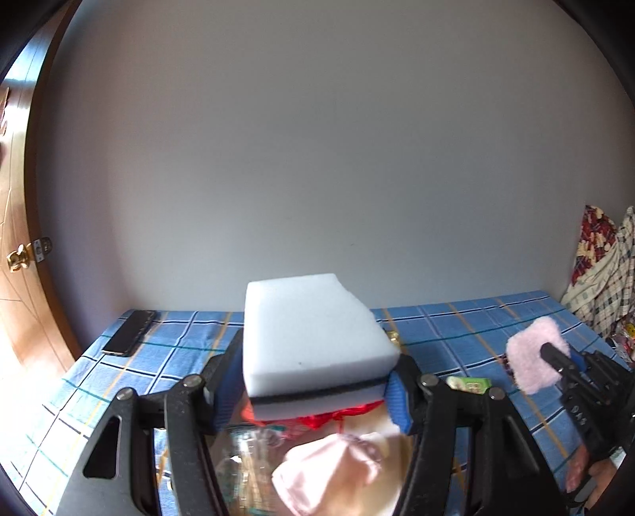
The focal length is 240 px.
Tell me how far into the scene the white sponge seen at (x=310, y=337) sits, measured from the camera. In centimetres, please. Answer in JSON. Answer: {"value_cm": 9.4}
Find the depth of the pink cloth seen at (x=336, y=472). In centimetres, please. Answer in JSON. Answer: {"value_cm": 14.0}
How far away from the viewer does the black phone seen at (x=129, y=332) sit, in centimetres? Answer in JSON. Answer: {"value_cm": 38.6}
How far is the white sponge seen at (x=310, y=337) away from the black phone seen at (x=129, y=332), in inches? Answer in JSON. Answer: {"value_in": 19.1}
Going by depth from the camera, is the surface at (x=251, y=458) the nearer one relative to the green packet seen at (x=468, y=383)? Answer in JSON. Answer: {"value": true}
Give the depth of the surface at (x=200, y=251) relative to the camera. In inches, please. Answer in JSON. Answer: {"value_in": 17.9}
